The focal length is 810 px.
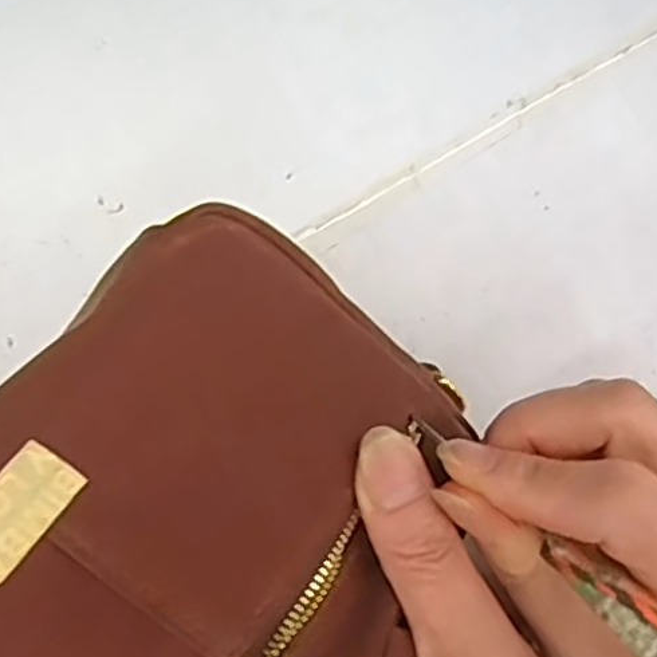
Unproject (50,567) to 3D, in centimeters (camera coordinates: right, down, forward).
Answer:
(-5.8, 5.0, 17.5)

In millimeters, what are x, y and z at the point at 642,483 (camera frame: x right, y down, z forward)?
(71, 35, 181)

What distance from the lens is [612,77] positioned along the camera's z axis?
35.4 cm

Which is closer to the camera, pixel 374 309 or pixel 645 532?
pixel 645 532

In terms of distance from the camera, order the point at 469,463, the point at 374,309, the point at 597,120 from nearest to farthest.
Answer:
the point at 469,463, the point at 374,309, the point at 597,120

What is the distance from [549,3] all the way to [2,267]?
0.269m

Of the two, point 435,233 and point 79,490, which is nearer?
point 79,490

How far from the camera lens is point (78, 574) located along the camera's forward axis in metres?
0.178

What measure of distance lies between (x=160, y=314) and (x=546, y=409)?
0.100m

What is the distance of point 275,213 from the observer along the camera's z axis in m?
0.327

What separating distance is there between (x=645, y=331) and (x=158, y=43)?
0.237 m

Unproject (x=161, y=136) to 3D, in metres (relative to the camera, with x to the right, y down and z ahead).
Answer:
(-0.069, -0.080, 0.339)

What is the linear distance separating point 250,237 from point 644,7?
263 millimetres

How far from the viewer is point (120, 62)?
35.2 centimetres

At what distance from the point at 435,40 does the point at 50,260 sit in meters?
0.192

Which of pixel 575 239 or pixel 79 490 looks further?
pixel 575 239

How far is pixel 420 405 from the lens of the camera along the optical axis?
0.733 feet

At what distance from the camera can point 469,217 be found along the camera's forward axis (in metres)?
0.324

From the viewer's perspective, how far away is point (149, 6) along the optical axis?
362mm

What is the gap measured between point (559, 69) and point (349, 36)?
96 mm

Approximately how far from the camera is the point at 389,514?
205mm

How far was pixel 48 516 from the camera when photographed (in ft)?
0.579

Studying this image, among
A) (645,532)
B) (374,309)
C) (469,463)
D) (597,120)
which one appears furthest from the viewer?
(597,120)
